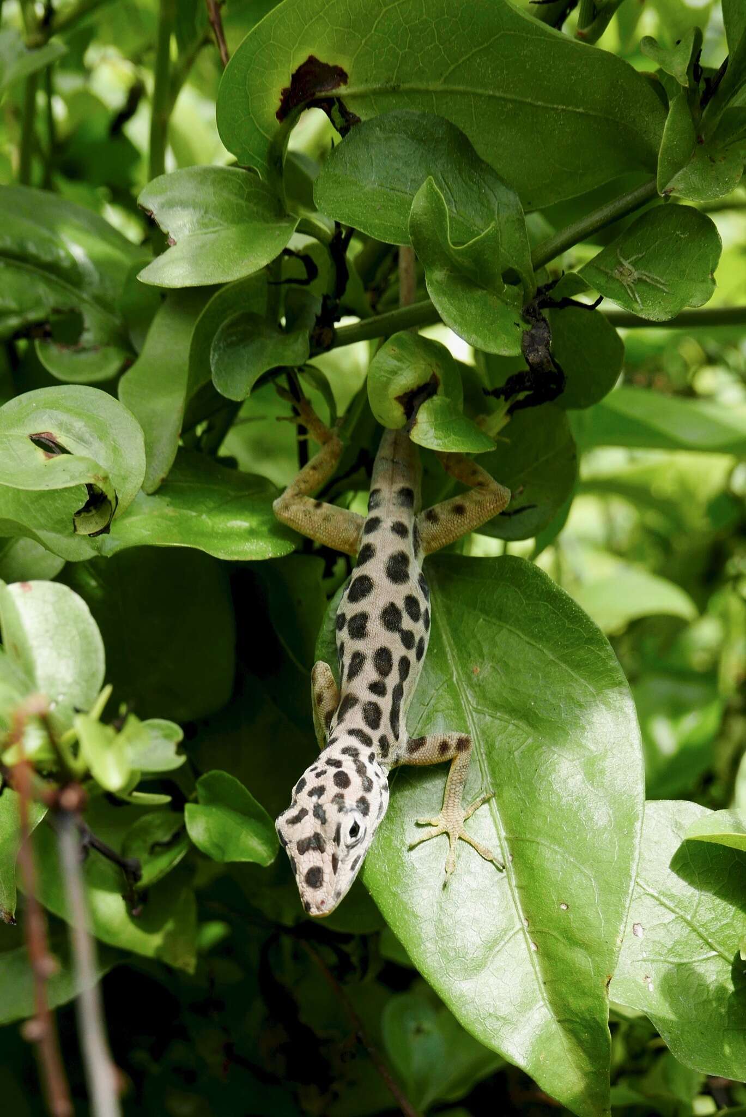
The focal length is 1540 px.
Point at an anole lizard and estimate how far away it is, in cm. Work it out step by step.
Position in the image: (376, 661)
Edge pixels: (327, 912), (399, 433)
Apparent span = √((399 − 327)² + (912 − 433)²) = 484 px
Real span ≈ 6.9 cm
Distance from the camera = focal length × real span ÷ apparent span = 1540 × 6.9 ÷ 484 = 22.0 cm
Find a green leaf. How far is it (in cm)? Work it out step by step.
Position in the image: (401, 172)
Edge pixels: (329, 154), (524, 221)
Apparent span = √((524 − 329)² + (221 − 154)²) = 206 px
Real span ≈ 2.6 cm
Distance from the camera = focal length × real span ÷ apparent span = 1540 × 2.6 ÷ 206 = 19.4 cm
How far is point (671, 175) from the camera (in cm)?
18.8
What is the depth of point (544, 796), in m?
0.189
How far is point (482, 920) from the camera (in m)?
0.181
